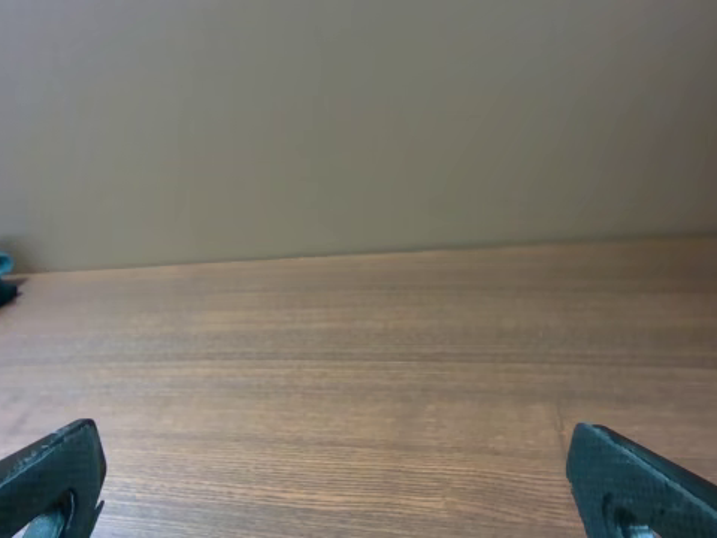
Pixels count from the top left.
point (708, 435) z-depth ... 32 centimeters
direct distance point (342, 132)–point (492, 163) ... 18 centimeters
point (708, 435) to point (605, 452) dist ... 31 centimeters
depth to point (362, 75) ... 54 centimeters
